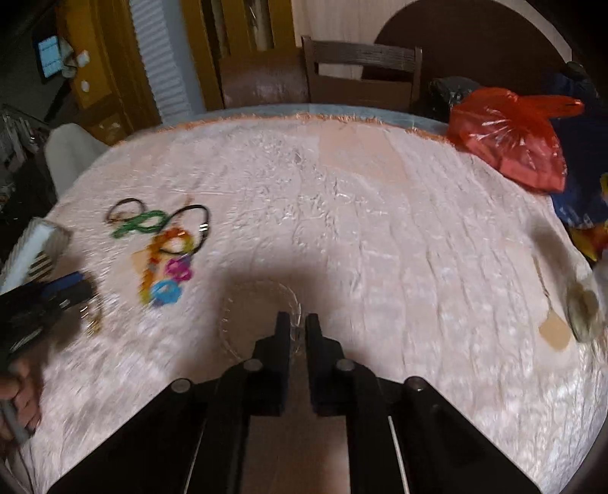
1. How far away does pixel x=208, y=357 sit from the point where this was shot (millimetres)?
130
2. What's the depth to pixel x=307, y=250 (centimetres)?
17.2
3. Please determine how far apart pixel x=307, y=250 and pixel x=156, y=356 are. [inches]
5.3
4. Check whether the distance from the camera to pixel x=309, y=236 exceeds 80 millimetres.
yep
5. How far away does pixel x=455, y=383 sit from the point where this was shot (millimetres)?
102
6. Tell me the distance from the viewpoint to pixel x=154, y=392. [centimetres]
11.5
